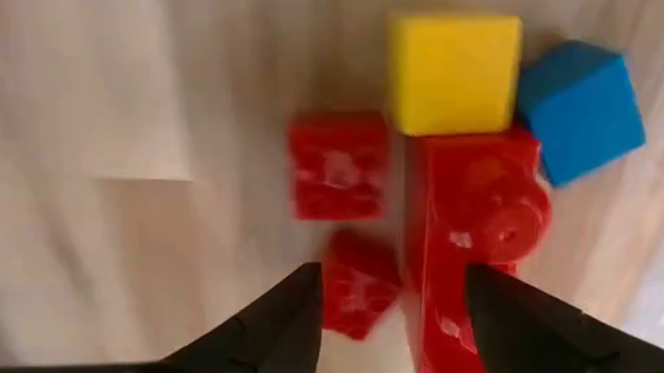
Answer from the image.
If someone named the wrong side of the blue cube located at [578, 102] for the yellow cube located at [454, 65] from the camera's view, which side would the error say: right or left?
right

If you stood facing the lens, would the yellow cube located at [454, 65] be on your right compared to the blue cube located at [578, 102]?
yes

